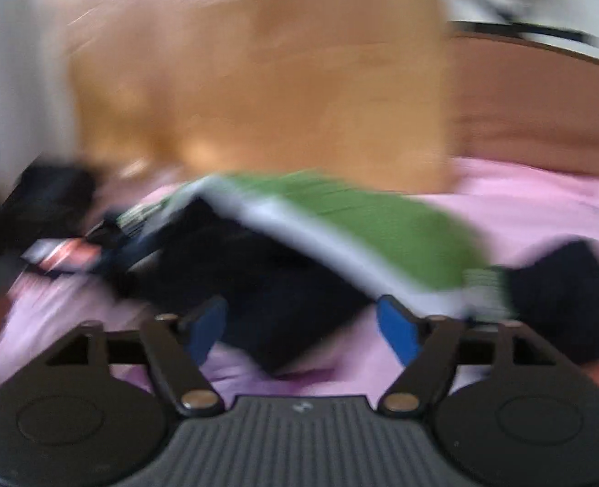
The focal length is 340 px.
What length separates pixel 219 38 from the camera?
0.394 metres

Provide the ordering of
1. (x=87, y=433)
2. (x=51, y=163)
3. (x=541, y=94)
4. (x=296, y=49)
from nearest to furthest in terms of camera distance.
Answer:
1. (x=87, y=433)
2. (x=541, y=94)
3. (x=296, y=49)
4. (x=51, y=163)

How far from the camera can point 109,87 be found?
1.612ft

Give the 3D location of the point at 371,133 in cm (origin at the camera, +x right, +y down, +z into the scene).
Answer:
(8.7, -13.4, 39.3)

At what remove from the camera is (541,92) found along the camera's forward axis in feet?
0.951

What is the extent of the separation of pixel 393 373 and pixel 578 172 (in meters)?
0.355

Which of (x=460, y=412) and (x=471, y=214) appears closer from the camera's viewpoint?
(x=460, y=412)

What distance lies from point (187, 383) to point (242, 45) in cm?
44.1

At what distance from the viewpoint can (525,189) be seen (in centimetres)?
34.6

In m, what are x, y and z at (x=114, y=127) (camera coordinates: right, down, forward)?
(-0.344, -0.210, 0.536)

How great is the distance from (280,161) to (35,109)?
2.038 ft

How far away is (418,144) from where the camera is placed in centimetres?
37.5

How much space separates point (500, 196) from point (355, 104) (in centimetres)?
21.0

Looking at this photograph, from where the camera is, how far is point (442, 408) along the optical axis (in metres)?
0.054

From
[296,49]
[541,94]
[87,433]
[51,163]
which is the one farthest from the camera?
[51,163]

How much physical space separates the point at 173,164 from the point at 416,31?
423mm

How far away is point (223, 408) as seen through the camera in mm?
58

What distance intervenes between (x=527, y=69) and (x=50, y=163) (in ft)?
2.425

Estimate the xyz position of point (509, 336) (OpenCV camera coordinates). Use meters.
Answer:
(0.057, 0.026, 0.078)

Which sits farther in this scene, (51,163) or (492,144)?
(51,163)

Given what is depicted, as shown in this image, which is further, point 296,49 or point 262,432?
point 296,49

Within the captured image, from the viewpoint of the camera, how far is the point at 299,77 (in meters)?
0.391

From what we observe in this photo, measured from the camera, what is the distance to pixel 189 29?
39.8 cm
